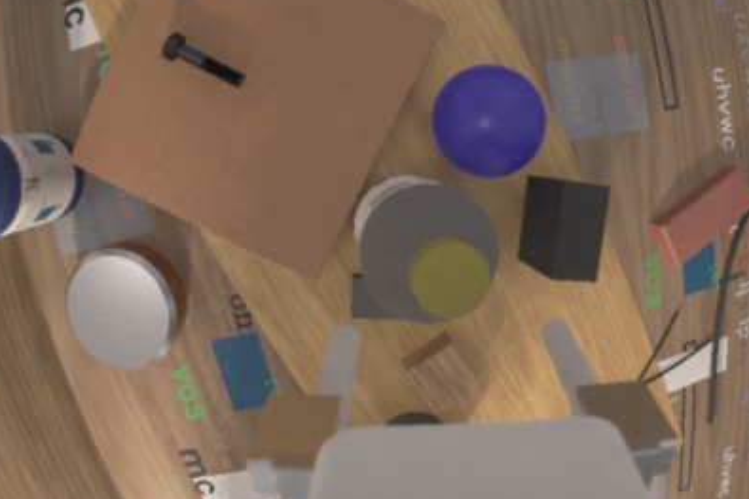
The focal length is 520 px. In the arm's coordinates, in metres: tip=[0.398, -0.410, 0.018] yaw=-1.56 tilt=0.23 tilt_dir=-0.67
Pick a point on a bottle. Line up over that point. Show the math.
Bottle: pixel (438, 264)
Spot straight below the gripper: (438, 312)
Error right in the picture ≈ 0.001 m
Error up in the picture ≈ 0.019 m
Picture right, in the arm's axes = (cos(yaw), sin(yaw)) = (cos(-1.56), sin(-1.56)) = (0.011, -1.000)
Picture up, in the arm's axes = (-sin(yaw), cos(yaw)) = (1.000, 0.011)
Move = error right · picture right + error up · picture up = 0.001 · (0.011, -1.000) + 0.019 · (1.000, 0.011) = (0.019, -0.001) m
Target = tip + move = (0.398, -0.410) + (0.019, -0.001) = (0.417, -0.411) m
Length of the move = √(0.019² + (-0.001)²) = 0.019 m
Already lined up (within 0.02 m)? 0.019 < 0.02, so yes
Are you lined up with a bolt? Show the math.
Bolt: pixel (200, 59)
Spot straight below the gripper: (438, 312)
Error right in the picture ≈ -0.119 m
Error up in the picture ≈ 0.122 m
Picture right, in the arm's axes = (cos(yaw), sin(yaw)) = (cos(-1.56), sin(-1.56)) = (0.011, -1.000)
Picture up, in the arm's axes = (-sin(yaw), cos(yaw)) = (1.000, 0.011)
Move = error right · picture right + error up · picture up = -0.119 · (0.011, -1.000) + 0.122 · (1.000, 0.011) = (0.121, 0.120) m
Target = tip + move = (0.398, -0.410) + (0.121, 0.120) = (0.519, -0.290) m
Length of the move = √(0.121² + 0.120²) = 0.170 m
Lined up (within 0.02 m)? 0.170 ≥ 0.02, so no
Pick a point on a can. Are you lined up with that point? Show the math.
Can: pixel (126, 306)
Spot straight below the gripper: (438, 312)
Error right in the picture ≈ -0.181 m
Error up in the picture ≈ -0.027 m
Picture right, in the arm's axes = (cos(yaw), sin(yaw)) = (cos(-1.56), sin(-1.56)) = (0.011, -1.000)
Picture up, in the arm's axes = (-sin(yaw), cos(yaw)) = (1.000, 0.011)
Move = error right · picture right + error up · picture up = -0.181 · (0.011, -1.000) + (-0.027) · (1.000, 0.011) = (-0.029, 0.181) m
Target = tip + move = (0.398, -0.410) + (-0.029, 0.181) = (0.369, -0.229) m
Length of the move = √((-0.029)² + 0.181²) = 0.183 m
Lined up (within 0.02 m)? 0.183 ≥ 0.02, so no
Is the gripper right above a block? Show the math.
Block: pixel (440, 372)
Spot straight below the gripper: (438, 312)
Error right in the picture ≈ 0.025 m
Error up in the picture ≈ -0.087 m
Picture right, in the arm's axes = (cos(yaw), sin(yaw)) = (cos(-1.56), sin(-1.56)) = (0.011, -1.000)
Picture up, in the arm's axes = (-sin(yaw), cos(yaw)) = (1.000, 0.011)
Move = error right · picture right + error up · picture up = 0.025 · (0.011, -1.000) + (-0.087) · (1.000, 0.011) = (-0.087, -0.026) m
Target = tip + move = (0.398, -0.410) + (-0.087, -0.026) = (0.311, -0.436) m
Length of the move = √((-0.087)² + (-0.026)²) = 0.091 m
Lined up (within 0.02 m)? 0.091 ≥ 0.02, so no
